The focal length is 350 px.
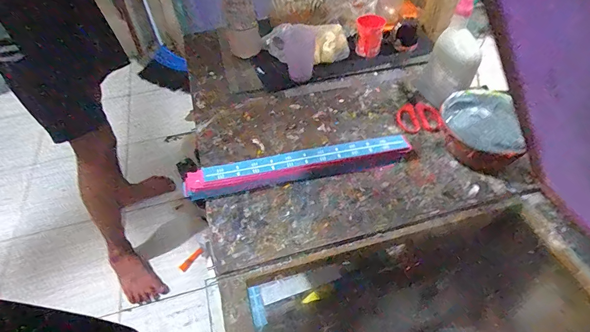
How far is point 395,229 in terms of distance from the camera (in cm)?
60.5

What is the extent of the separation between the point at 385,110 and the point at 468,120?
0.179m

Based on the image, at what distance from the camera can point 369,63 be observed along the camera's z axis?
92.9cm

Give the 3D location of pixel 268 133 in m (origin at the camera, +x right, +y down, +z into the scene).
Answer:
(-0.059, -0.070, 0.765)

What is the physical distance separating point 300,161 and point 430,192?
24.7cm

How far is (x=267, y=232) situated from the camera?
59.7 cm

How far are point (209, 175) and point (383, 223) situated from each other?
1.048ft

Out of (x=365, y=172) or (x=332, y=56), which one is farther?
(x=332, y=56)

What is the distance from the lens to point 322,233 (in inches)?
23.45

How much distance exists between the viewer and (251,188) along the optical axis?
2.120 feet

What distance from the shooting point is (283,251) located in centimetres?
57.2

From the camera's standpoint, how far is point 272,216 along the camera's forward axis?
0.617 meters

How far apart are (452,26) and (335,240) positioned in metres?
0.496

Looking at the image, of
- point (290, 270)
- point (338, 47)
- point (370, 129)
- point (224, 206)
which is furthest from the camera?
point (338, 47)

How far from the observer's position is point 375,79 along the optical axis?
88.7 centimetres

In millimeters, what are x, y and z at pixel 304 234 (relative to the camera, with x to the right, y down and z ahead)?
(17, 116, 595)

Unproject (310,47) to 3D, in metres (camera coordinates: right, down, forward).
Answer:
(0.040, -0.305, 0.908)

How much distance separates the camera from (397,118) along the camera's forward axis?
784 mm

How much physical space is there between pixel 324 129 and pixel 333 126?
22 millimetres

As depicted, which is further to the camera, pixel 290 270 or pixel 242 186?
pixel 242 186

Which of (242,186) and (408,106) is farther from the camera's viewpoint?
(408,106)

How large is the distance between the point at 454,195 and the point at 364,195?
0.535 feet

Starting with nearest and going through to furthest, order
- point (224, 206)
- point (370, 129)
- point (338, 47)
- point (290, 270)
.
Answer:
point (290, 270)
point (224, 206)
point (370, 129)
point (338, 47)
